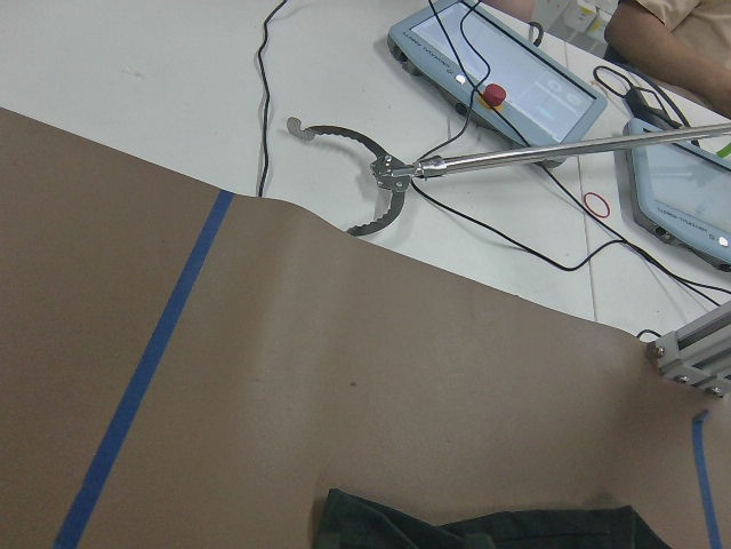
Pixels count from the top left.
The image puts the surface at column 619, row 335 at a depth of 44.0 cm.
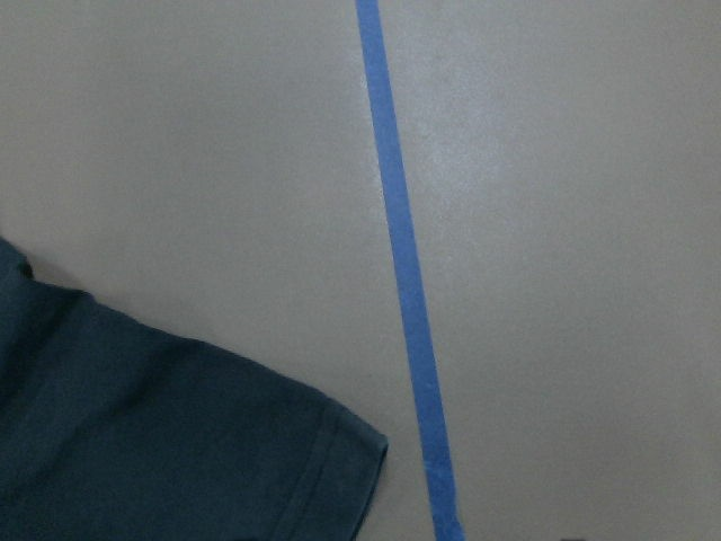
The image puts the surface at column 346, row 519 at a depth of 18.6 cm.
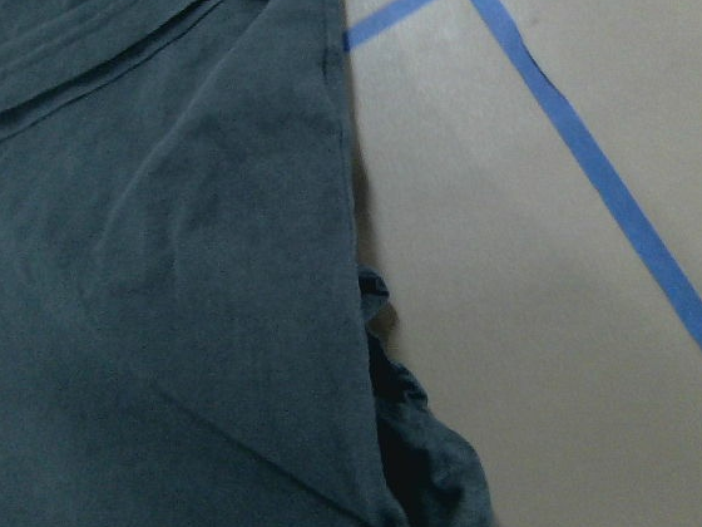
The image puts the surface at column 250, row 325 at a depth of 22.1 cm.
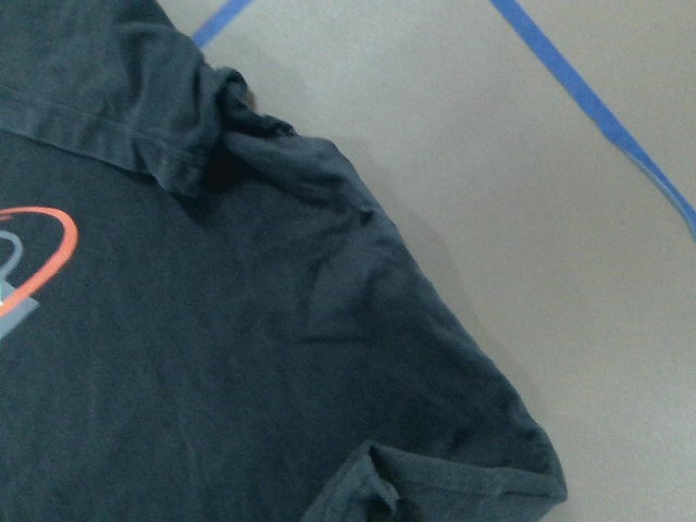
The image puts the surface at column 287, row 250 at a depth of 26.8 cm.
